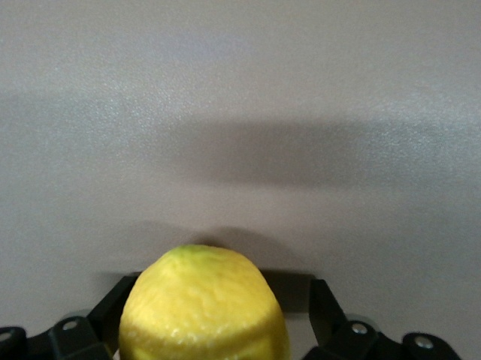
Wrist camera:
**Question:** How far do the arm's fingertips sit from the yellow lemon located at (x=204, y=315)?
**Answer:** It measures 6.6 centimetres.

